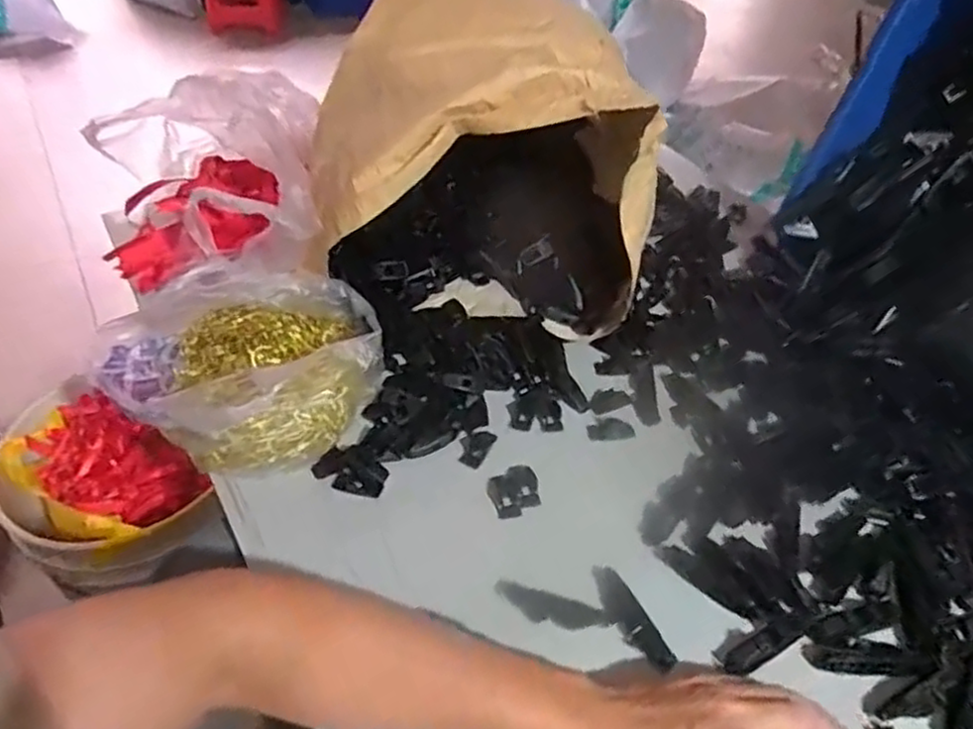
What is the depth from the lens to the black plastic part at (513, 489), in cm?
60.4
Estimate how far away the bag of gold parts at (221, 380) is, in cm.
62.1
